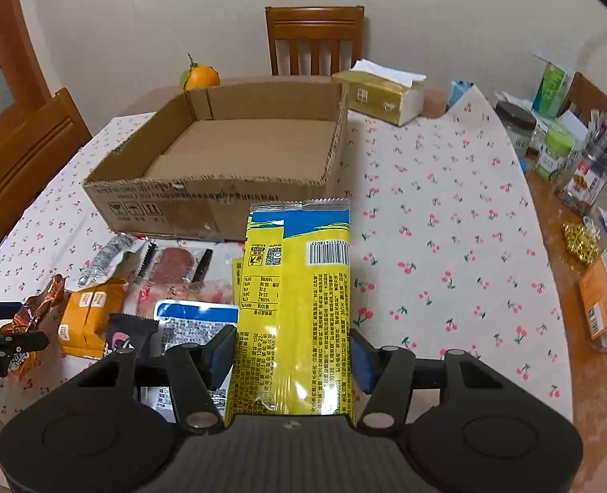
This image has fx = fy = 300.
From the lens, pixel 515,301 is about 9 inches away.
Straight-line distance, pixel 80,138 to the yellow packet located at 295,294: 27 inches.
The distance of pixel 457,53 from pixel 153,301 is about 52 inches.
Of the yellow packet located at 295,294 and pixel 80,138, the shallower in depth is the yellow packet located at 295,294.
